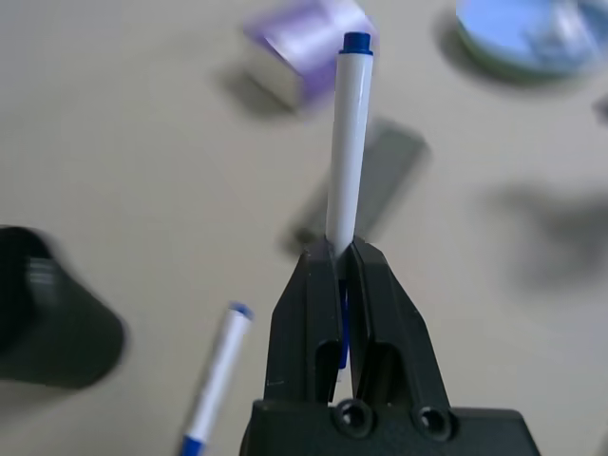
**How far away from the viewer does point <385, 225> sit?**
About 34.9 cm from the camera.

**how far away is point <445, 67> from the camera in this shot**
Its depth is about 44.8 cm.

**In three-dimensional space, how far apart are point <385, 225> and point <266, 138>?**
I'd say 15.6 cm.

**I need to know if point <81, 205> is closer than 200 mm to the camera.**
Nope

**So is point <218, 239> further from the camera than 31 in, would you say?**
Nope

